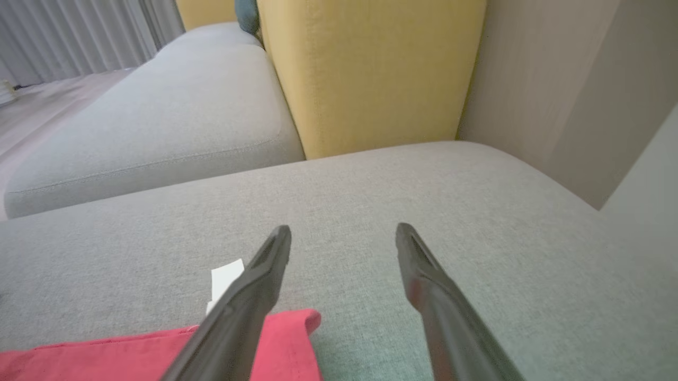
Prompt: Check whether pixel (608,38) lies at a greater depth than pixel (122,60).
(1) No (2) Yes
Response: 1

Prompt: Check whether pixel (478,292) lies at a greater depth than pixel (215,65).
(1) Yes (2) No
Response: 2

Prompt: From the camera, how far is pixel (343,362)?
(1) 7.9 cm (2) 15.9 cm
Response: 2

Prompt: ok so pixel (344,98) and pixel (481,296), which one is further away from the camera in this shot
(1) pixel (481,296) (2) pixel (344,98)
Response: 2

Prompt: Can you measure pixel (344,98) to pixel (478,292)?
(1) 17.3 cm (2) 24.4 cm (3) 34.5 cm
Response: 3

